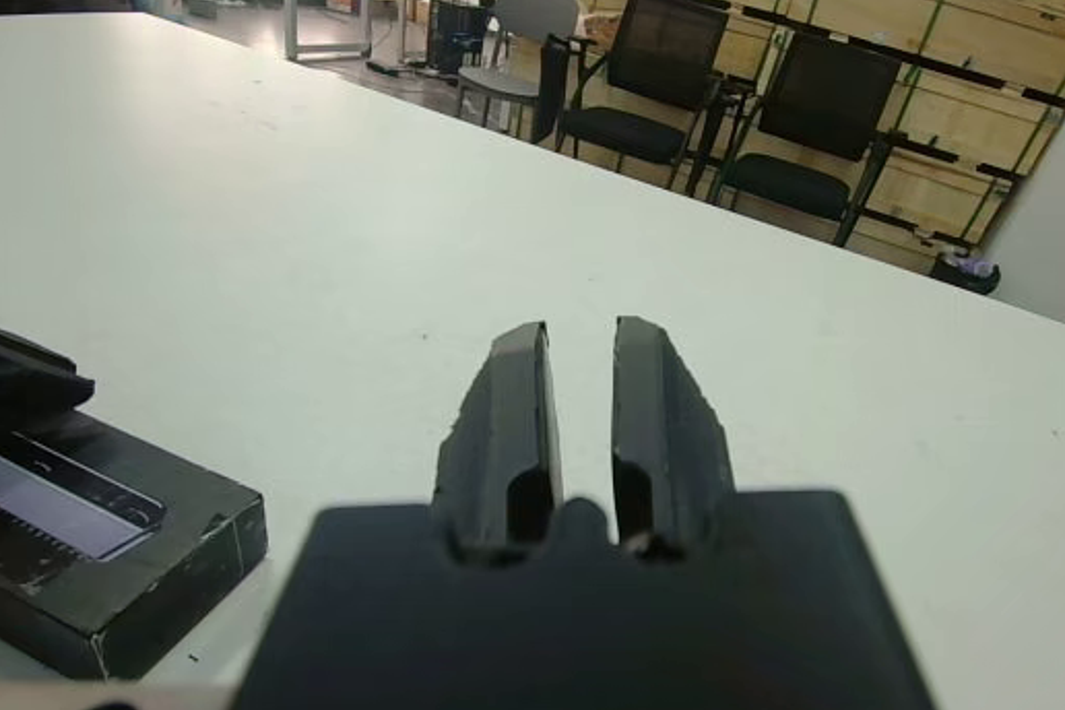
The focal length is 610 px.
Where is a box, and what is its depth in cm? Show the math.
Location: (151, 539)
Edges: (23, 651), (121, 432)
Size in pixels = sqrt((121 - 23)^2 + (651 - 432)^2) = 240 px
Actual size ≈ 6.4 cm
Distance = focal length * actual size / size in pixels = 610 * 6.4 / 240 = 16.3 cm
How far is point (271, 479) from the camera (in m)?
0.22
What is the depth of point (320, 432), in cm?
24.5
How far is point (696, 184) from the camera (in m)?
2.65
